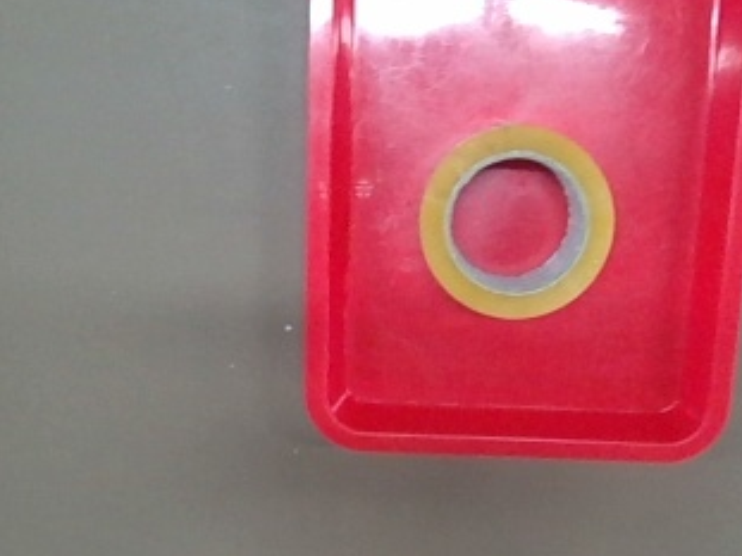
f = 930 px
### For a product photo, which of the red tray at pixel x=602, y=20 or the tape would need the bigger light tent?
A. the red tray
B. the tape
A.

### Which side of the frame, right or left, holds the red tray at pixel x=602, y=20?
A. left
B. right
B.

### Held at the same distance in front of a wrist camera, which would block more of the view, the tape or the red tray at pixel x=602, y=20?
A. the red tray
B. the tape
A.

